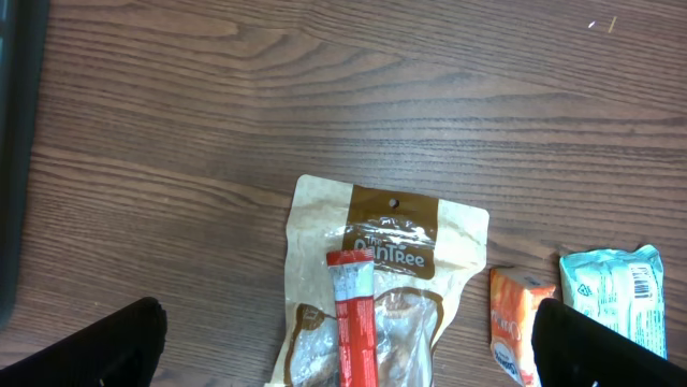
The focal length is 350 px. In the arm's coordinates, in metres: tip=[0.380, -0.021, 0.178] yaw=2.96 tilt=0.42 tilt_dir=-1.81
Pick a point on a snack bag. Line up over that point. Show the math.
Snack bag: pixel (423, 232)
Spot straight below the gripper: (338, 232)
Error right in the picture ≈ 0.065 m
Error up in the picture ≈ 0.000 m
Picture right, in the arm's axes = (cos(yaw), sin(yaw)) = (cos(2.96), sin(2.96)) = (-0.984, 0.181)
Picture up, in the arm's axes = (-sin(yaw), cos(yaw)) = (-0.181, -0.984)
Move = error right × picture right + error up × picture up = 0.065 × (-0.984, 0.181) + 0.000 × (-0.181, -0.984) = (-0.064, 0.012) m
New position = tip + move = (0.380, -0.021) + (-0.064, 0.012) = (0.316, -0.009) m
Length of the move = √((-0.064)² + 0.012²) = 0.065 m
Lined up already (within 0.02 m)? 0.065 ≥ 0.02, so no
